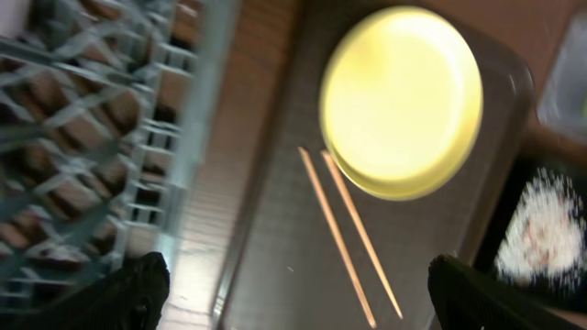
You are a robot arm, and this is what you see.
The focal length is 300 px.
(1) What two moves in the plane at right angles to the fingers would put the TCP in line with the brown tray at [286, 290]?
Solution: 0.010 metres to the left, 0.194 metres down
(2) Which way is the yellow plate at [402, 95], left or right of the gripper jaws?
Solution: right
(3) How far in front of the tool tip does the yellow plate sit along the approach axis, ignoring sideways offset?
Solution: 0.247 metres
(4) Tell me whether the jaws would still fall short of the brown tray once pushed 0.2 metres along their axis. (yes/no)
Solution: no
